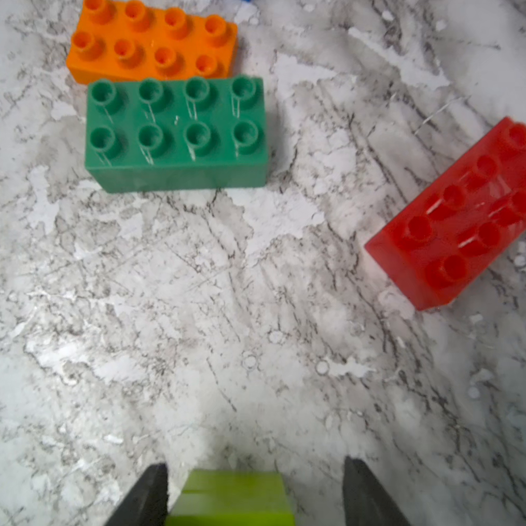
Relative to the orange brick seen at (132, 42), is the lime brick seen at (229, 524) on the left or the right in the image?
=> right
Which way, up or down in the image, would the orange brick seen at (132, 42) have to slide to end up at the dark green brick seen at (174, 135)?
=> down
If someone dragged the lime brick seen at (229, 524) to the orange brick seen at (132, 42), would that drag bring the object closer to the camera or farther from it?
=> farther
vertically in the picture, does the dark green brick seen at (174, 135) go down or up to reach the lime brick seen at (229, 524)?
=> down
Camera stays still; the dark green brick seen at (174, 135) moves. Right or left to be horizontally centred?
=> right
